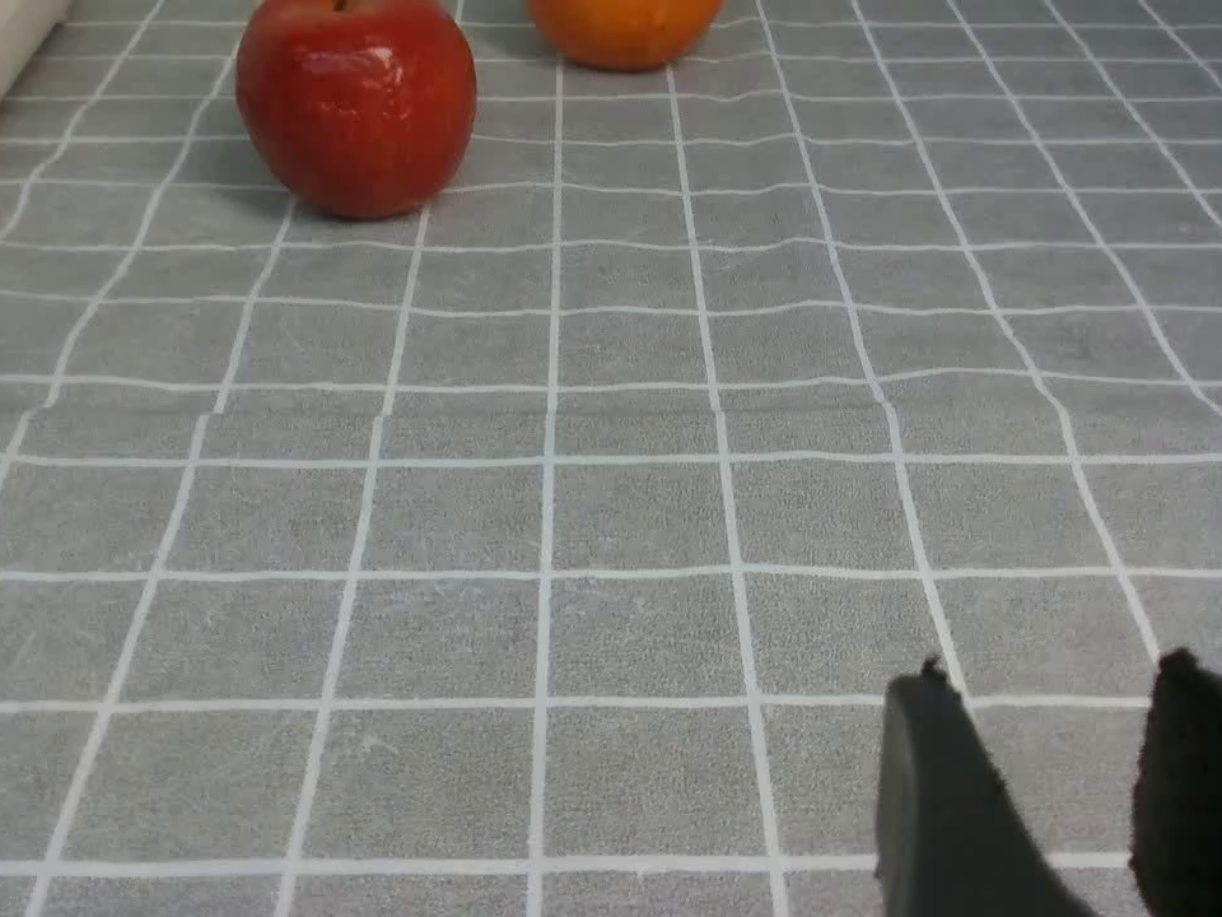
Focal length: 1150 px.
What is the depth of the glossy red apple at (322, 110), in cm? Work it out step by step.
Real span ≈ 8.2 cm
Opposite edges: (238, 110), (476, 110)
Span in pixels = 476 - 238 = 238 px
Distance from the camera = focal length × real span / span in pixels = 1150 × 8.2 / 238 = 39.6 cm
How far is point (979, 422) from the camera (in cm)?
34.6
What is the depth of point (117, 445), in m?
0.334
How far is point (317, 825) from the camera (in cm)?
24.6
